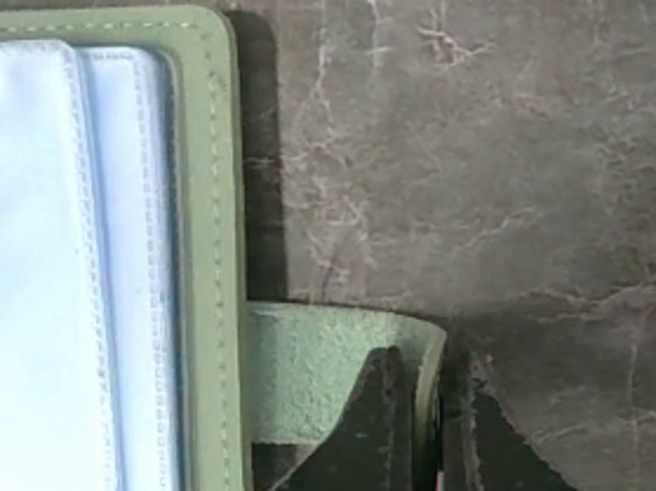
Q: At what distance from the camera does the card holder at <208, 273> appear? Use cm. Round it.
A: Close to 16cm.
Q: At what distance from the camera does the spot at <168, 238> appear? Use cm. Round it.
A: Close to 15cm.
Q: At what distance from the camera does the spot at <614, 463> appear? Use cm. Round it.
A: Close to 15cm.
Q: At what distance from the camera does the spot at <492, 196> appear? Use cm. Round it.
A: Close to 15cm.
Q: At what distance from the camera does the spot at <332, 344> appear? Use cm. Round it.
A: Close to 16cm.
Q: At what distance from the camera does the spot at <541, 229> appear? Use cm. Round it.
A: Close to 15cm.
